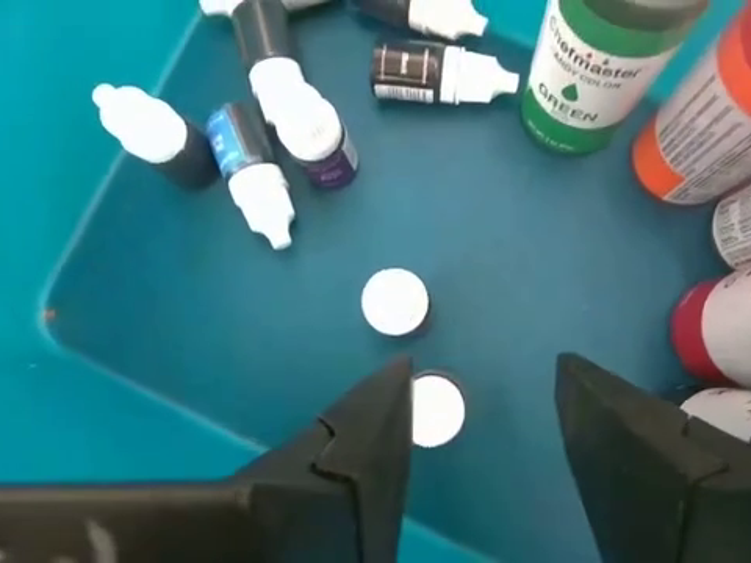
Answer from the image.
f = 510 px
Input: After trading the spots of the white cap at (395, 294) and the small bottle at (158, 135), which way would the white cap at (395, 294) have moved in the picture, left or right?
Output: left
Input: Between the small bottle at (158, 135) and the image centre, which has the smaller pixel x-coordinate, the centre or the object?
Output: the object
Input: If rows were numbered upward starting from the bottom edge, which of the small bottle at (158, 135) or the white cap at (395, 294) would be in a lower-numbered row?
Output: the white cap
